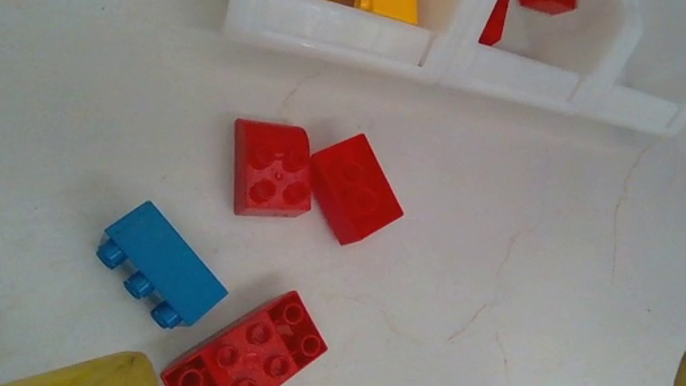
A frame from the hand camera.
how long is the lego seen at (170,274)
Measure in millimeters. I'd say 47 millimeters.
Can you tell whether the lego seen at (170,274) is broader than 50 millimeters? no
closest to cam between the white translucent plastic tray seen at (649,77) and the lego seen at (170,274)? Pretty sure it's the lego.
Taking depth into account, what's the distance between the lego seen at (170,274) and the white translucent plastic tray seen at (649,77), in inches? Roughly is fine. The distance is about 16 inches.
